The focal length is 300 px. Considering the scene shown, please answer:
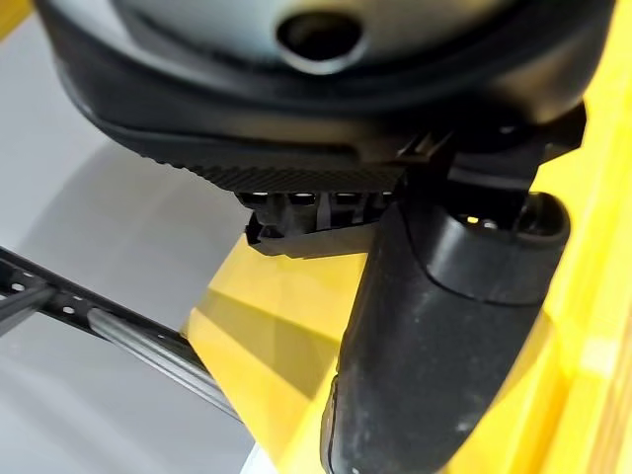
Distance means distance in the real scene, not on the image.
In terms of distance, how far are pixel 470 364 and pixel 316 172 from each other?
57 mm

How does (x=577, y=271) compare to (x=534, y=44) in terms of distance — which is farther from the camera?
(x=577, y=271)

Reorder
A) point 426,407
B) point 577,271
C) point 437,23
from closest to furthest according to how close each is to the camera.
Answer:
point 437,23, point 426,407, point 577,271

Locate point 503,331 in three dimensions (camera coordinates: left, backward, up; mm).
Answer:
(-35, -61, -17)

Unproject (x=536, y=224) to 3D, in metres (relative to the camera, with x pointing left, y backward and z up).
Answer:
(-0.039, -0.057, 0.004)

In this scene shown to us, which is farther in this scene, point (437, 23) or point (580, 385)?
point (580, 385)

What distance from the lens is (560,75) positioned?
0.149ft

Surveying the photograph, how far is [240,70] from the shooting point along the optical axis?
0.046m

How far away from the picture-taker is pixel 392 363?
0.225 feet

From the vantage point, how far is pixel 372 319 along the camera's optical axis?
0.071 metres

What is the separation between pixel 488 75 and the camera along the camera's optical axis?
0.046m

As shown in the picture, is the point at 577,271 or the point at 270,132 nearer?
the point at 270,132

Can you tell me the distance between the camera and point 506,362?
0.064 m

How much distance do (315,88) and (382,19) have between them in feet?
0.044

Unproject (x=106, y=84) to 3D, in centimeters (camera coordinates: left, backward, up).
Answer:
(3.7, -5.0, 2.7)

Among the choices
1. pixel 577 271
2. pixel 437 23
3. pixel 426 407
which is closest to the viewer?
pixel 437 23

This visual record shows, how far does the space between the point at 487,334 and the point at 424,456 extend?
0.039m

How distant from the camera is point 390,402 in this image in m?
0.072

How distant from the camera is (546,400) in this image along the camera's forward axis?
0.280ft

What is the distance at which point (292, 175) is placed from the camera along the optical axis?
0.080m
